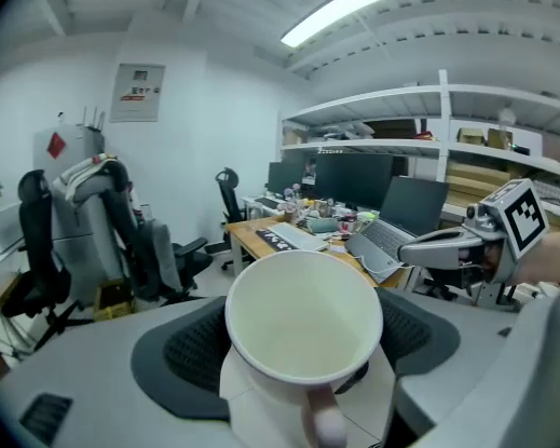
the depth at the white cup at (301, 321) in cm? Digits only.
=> 11
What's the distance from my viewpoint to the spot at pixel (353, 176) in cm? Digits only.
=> 102
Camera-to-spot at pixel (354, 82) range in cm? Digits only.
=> 160
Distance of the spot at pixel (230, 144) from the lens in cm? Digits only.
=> 181
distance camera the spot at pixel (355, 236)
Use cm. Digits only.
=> 82
